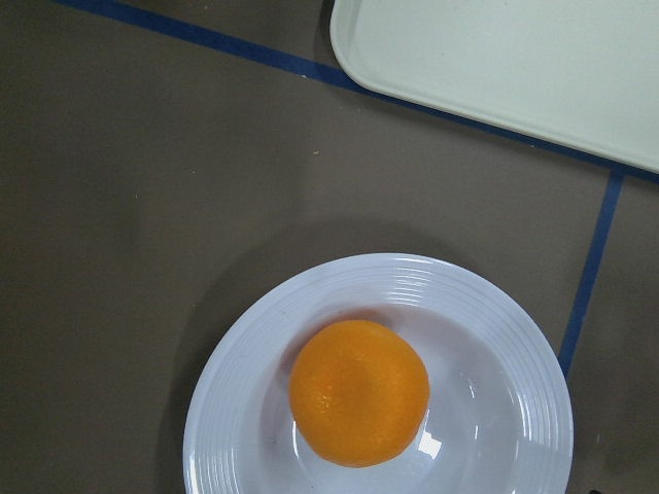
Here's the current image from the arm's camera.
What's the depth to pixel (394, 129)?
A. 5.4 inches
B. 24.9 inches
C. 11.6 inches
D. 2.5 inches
C
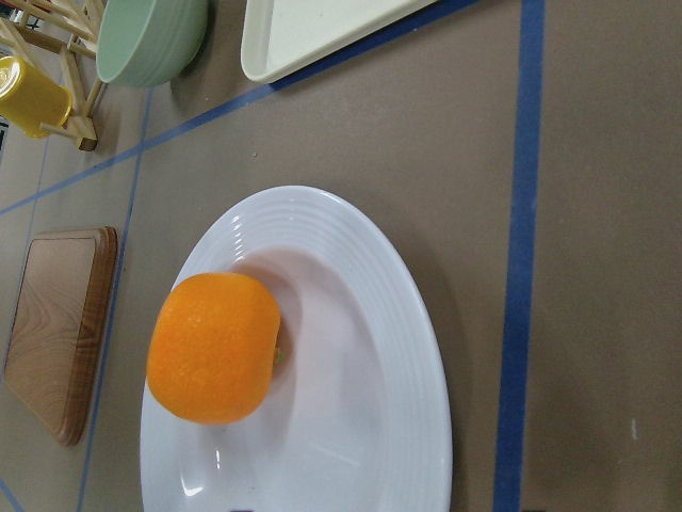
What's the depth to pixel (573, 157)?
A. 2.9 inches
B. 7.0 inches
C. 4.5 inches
B
